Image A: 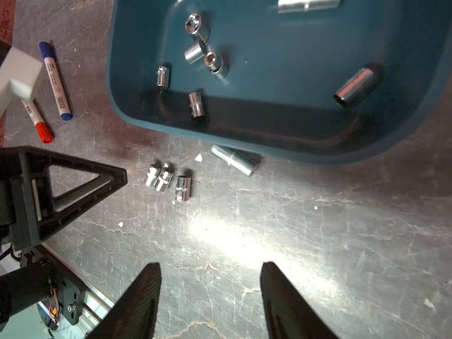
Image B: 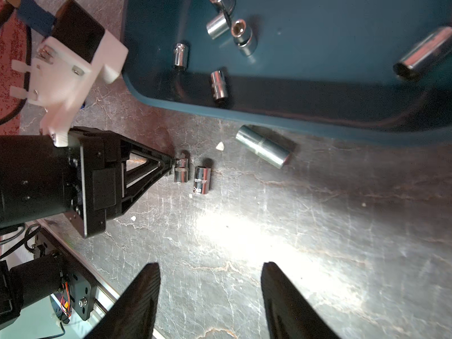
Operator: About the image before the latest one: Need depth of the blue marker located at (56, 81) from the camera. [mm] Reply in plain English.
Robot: From the look of it, the blue marker located at (56, 81) is 296 mm from the camera.
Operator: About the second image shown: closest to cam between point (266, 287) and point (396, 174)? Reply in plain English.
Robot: Of point (266, 287) and point (396, 174), the shallower in depth is point (266, 287).
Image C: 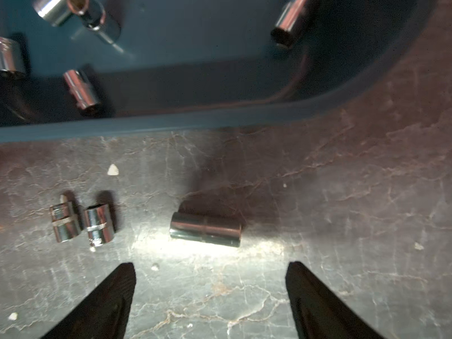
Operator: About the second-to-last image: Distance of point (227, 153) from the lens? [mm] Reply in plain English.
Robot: Point (227, 153) is at a depth of 196 mm.
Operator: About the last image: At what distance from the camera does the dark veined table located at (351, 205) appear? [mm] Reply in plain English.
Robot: From the lens, the dark veined table located at (351, 205) is about 139 mm away.
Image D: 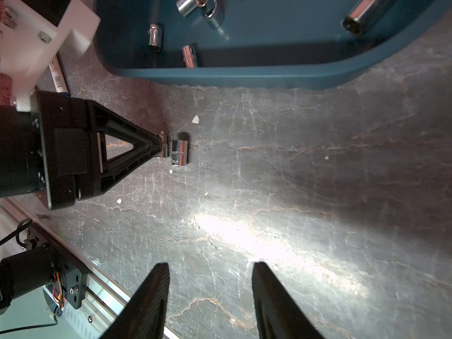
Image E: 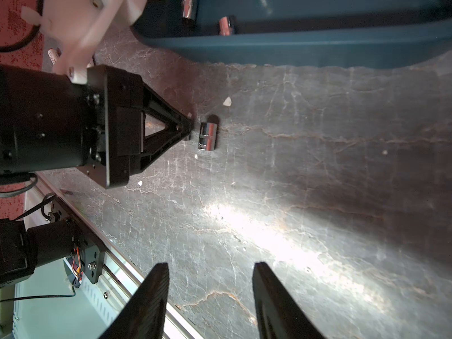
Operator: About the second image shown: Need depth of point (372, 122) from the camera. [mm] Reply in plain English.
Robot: Point (372, 122) appears at a camera distance of 146 mm.
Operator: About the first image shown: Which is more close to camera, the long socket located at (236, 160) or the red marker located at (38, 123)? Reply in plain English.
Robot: Comparing how far the long socket located at (236, 160) and the red marker located at (38, 123) are from the camera, the nearer is the long socket.
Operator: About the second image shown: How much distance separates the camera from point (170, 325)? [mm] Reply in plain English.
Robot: The z-distance from the camera to point (170, 325) is 235 mm.
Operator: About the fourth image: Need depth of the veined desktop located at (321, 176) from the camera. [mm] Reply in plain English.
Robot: The camera is separated from the veined desktop located at (321, 176) by 161 mm.
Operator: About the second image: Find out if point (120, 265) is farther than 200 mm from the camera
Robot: yes
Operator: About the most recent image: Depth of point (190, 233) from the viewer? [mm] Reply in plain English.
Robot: Point (190, 233) is at a depth of 217 mm.
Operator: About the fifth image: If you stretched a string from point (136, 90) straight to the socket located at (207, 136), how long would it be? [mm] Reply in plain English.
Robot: Taking depth into account, point (136, 90) and the socket located at (207, 136) are 81 mm apart.
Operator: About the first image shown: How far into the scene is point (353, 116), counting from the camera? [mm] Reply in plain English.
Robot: The image puts point (353, 116) at a depth of 164 mm.
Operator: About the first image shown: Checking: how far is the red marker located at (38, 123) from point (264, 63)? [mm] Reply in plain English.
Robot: distance from the red marker located at (38, 123) to point (264, 63) is roughly 403 mm
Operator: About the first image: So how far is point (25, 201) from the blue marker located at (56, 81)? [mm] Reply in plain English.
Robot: Straight-line distance, point (25, 201) to the blue marker located at (56, 81): 288 mm.
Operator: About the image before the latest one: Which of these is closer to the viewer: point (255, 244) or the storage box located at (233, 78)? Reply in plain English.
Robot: Of point (255, 244) and the storage box located at (233, 78), the lower depth value goes to the storage box located at (233, 78).
